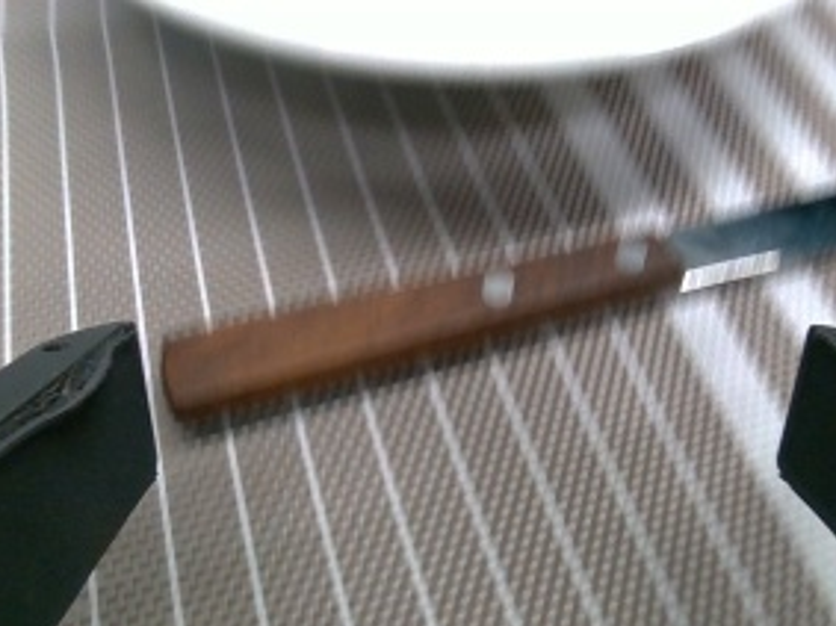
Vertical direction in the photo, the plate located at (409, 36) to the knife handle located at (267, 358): down.
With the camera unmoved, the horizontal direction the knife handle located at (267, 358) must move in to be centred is right.
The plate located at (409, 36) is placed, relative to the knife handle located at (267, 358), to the right in this shot.
